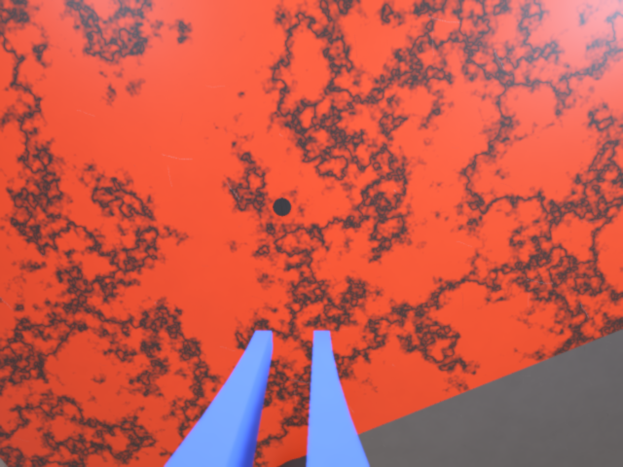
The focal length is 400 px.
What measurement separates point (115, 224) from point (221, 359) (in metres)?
0.182

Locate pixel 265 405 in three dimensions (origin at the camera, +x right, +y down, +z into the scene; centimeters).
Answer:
(-5.3, 19.6, 45.6)

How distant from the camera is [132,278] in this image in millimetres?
417

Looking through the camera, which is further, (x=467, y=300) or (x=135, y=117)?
(x=467, y=300)

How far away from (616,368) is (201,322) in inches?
51.28

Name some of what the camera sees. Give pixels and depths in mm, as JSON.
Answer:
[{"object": "coin", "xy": [281, 206], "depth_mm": 395}]

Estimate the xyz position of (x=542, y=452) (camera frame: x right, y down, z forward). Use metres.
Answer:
(0.728, 0.691, 1.260)

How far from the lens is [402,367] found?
1.452 feet

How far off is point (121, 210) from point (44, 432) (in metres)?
0.290

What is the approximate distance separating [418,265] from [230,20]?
0.958 feet

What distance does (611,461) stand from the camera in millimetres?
1268

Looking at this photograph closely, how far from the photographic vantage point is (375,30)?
14.03 inches

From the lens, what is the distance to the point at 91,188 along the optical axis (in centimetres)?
39.3

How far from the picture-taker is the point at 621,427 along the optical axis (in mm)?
1235

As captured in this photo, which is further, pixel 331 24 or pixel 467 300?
pixel 467 300

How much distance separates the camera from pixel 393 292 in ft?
1.378

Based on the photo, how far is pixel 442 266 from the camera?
413 mm

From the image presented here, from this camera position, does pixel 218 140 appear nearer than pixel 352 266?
Yes
